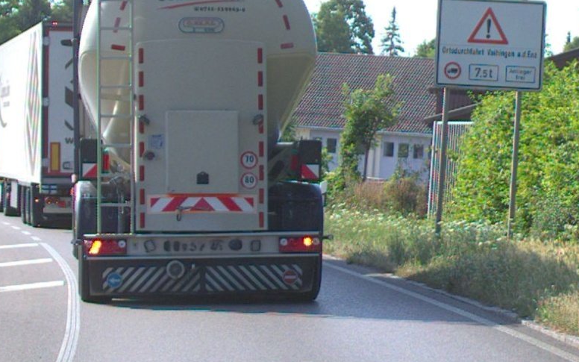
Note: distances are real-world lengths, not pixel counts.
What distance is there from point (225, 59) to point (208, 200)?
144 cm

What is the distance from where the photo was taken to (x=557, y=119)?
133 ft

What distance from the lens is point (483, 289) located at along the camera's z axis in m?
27.9

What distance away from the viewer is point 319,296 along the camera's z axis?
26.3 metres

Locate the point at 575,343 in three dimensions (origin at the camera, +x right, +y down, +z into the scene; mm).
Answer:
(2325, 1311, 20713)

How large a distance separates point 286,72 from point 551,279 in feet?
11.5

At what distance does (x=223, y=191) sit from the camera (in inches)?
1014

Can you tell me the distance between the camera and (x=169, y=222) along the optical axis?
2581 centimetres

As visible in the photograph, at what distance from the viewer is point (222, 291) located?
2585 centimetres

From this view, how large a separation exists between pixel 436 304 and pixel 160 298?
2993mm

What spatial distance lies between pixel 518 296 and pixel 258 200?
2804 mm

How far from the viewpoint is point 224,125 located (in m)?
25.8

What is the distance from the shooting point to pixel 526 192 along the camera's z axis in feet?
138

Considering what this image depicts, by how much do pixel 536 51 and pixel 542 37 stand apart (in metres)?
0.21

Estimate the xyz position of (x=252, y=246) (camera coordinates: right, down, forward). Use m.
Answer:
(-0.37, 0.66, 25.88)

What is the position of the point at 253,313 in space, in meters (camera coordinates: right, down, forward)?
(-0.35, 1.27, 24.72)

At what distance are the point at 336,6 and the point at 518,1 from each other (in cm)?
908

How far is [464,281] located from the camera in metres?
29.3
